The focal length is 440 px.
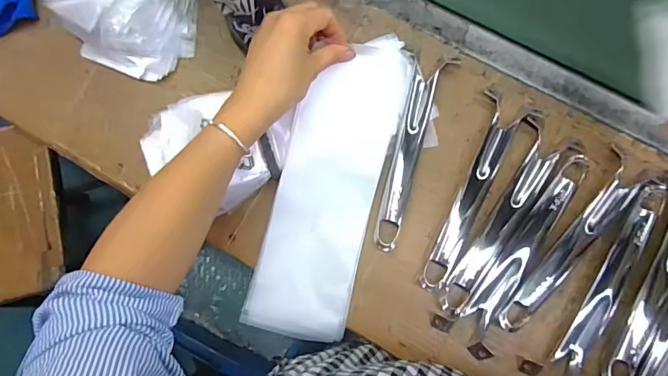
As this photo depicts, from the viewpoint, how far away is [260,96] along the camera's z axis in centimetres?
37.3

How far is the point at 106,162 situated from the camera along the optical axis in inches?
19.21

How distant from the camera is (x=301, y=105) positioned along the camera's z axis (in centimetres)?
44.0

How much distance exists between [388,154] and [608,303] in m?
0.253

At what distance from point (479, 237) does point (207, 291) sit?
65.4cm

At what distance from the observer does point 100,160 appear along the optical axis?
48.9 centimetres

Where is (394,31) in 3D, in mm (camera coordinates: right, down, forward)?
(67, -173, 485)

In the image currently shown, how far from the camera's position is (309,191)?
456 mm

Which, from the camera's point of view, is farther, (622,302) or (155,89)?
(155,89)

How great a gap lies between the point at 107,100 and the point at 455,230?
1.334ft

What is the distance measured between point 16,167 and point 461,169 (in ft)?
2.227

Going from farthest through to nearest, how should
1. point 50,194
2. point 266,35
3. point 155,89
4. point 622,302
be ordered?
point 50,194, point 155,89, point 622,302, point 266,35

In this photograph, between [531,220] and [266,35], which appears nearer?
[266,35]

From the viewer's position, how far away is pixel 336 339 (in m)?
0.453

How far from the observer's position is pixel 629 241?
1.384 ft

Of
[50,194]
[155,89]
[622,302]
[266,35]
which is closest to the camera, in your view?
[266,35]

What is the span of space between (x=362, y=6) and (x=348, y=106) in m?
0.136

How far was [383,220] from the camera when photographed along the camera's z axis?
0.450 m

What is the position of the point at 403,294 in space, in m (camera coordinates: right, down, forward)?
(0.072, 0.109, 0.450)

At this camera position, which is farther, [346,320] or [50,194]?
[50,194]

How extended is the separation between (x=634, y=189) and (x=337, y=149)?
0.299 m

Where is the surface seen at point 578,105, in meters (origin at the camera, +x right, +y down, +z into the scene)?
(0.258, -0.087, 0.462)

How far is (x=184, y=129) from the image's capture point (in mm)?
436
